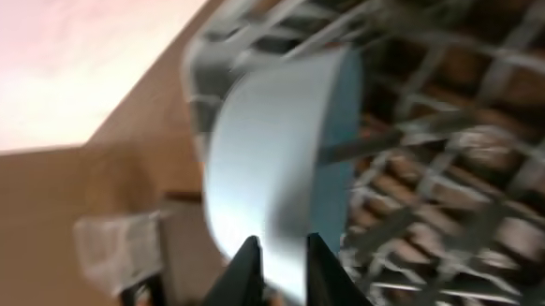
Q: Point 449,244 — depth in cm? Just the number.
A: 18.4
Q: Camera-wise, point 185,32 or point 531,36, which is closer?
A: point 531,36
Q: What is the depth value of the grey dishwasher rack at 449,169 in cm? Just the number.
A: 18.5
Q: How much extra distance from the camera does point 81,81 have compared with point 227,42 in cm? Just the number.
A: 29.8
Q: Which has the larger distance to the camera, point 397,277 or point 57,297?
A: point 57,297
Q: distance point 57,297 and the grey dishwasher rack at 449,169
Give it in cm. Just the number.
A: 117.3
